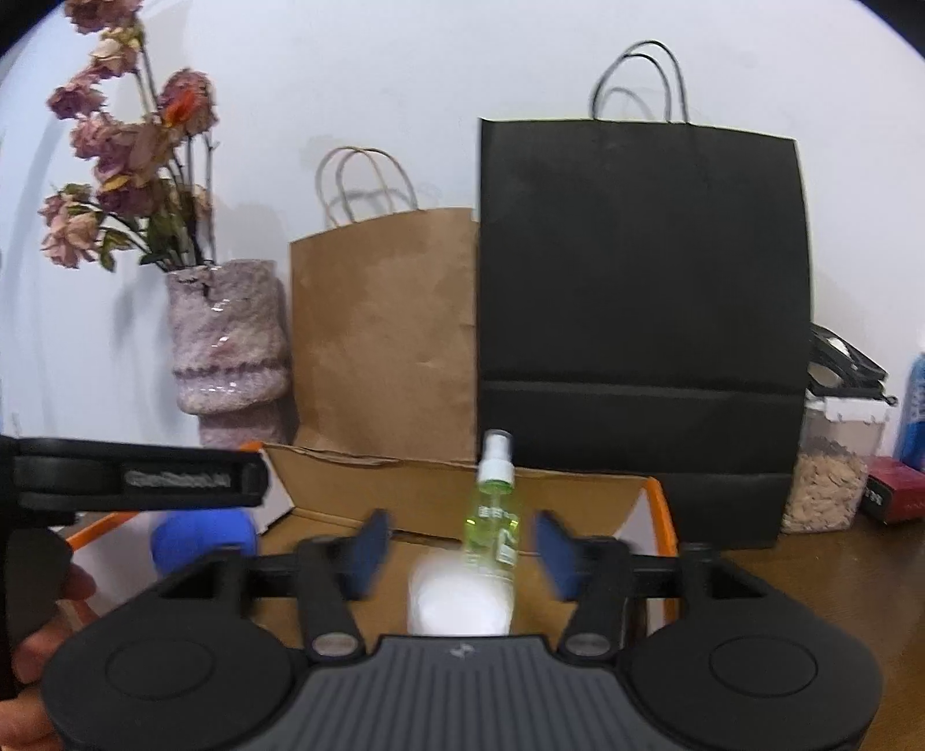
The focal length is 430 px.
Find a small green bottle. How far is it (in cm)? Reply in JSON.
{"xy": [492, 525], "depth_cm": 24.6}
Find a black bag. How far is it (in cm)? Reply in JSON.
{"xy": [643, 256], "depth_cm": 26.3}
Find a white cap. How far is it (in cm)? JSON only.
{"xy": [496, 465], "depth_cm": 27.9}
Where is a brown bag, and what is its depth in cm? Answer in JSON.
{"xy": [383, 290], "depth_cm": 36.1}
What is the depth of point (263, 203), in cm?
42.9
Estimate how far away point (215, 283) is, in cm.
34.4
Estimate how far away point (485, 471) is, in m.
0.278
